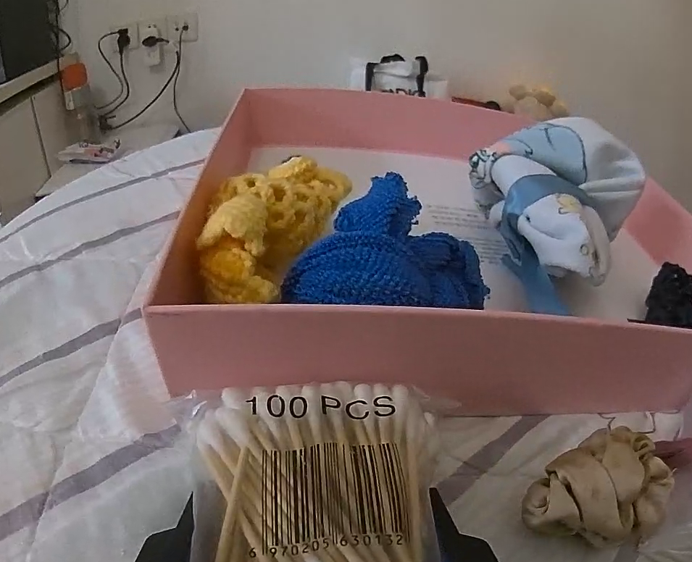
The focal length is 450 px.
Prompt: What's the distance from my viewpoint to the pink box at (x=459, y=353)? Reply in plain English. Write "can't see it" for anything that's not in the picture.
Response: The camera is 15.0 centimeters from the pink box at (x=459, y=353).

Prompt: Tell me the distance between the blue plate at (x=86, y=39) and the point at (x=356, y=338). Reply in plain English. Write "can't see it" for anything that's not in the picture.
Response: can't see it

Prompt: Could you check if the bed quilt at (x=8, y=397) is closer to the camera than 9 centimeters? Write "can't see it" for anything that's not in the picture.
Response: No.

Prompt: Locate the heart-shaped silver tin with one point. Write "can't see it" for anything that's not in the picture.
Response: can't see it

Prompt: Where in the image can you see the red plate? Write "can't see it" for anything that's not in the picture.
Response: can't see it

